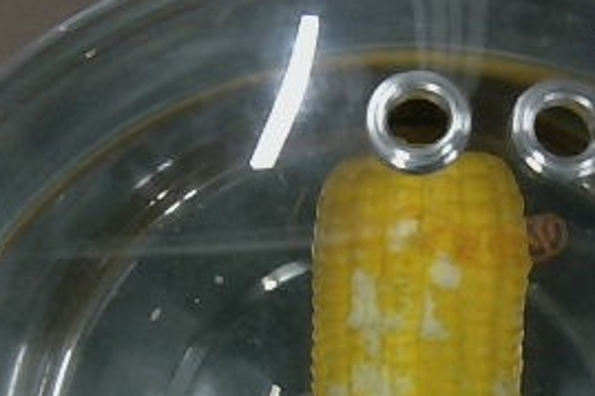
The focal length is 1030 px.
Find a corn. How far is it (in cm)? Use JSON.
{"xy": [416, 253], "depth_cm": 22.2}
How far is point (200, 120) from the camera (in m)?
0.21
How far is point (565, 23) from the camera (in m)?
0.20
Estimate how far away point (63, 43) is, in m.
0.18
